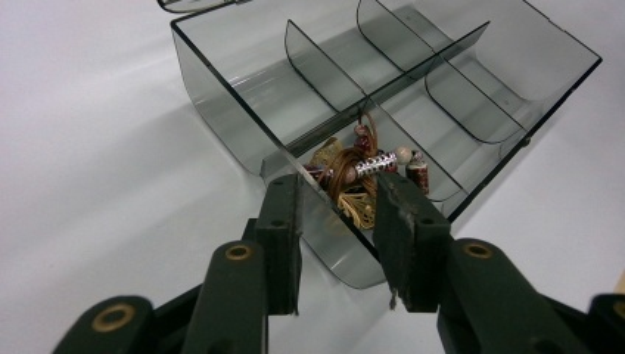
Determine the additional camera distance of the curved grey dividers @ (x=325, y=73) over point (x=442, y=301). (in mm) Return JSON.

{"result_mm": 100}

Along the viewing direction, how far away is point (x=401, y=31) in mm? Return JSON.

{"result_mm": 186}

Where along the depth axis is point (x=411, y=257), counting from the camera in mm? Return JSON.

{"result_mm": 63}

